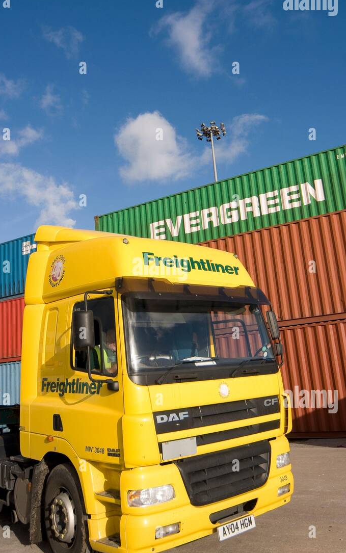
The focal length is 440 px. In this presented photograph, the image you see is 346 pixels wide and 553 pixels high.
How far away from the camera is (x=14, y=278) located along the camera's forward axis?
52.3 feet

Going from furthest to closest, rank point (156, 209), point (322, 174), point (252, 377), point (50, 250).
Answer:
point (156, 209)
point (322, 174)
point (50, 250)
point (252, 377)

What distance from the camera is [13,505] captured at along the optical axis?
5263 millimetres

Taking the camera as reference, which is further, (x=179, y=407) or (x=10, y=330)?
(x=10, y=330)

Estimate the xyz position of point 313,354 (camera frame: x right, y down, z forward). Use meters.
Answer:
(3.36, 1.89, 10.73)

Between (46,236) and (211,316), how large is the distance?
7.57 feet

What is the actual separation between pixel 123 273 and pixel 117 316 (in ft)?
1.36

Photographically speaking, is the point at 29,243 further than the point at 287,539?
Yes

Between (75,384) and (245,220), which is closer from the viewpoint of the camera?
(75,384)

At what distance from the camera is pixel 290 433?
1123 centimetres

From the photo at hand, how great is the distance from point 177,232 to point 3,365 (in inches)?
297

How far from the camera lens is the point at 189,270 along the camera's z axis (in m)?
4.62

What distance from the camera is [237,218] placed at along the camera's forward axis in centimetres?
1262

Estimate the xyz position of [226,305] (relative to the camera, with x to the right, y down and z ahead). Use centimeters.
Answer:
(57, 30, 473)

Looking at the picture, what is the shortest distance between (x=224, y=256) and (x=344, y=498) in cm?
369

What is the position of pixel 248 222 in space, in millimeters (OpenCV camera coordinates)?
(2082, -1477, 12426)

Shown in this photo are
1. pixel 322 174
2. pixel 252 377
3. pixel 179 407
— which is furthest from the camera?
pixel 322 174

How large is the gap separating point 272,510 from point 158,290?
3662 mm

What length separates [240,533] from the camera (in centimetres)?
386

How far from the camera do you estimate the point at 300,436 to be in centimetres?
1081

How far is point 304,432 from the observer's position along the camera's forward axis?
1074 centimetres

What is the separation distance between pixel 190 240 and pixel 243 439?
933 centimetres

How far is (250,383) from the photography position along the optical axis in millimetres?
4391
